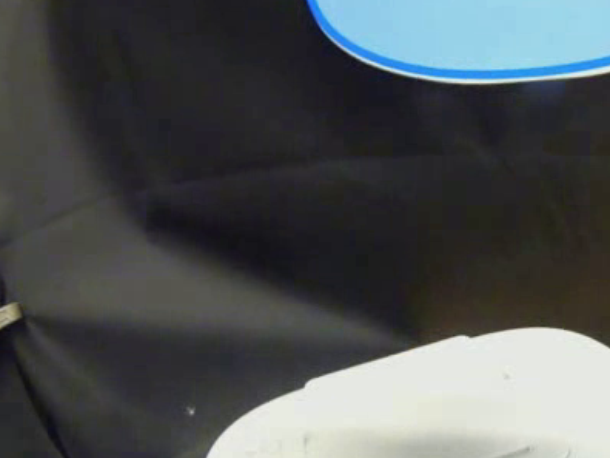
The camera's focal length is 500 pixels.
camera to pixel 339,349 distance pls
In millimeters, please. 548 millimeters
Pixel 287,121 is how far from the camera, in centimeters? 38.7 centimeters
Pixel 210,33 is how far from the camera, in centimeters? 38.3 centimeters
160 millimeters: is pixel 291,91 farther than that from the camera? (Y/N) Y
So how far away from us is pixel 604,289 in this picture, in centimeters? 32.3 centimeters
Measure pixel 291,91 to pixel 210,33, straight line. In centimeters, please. 10.4 centimeters
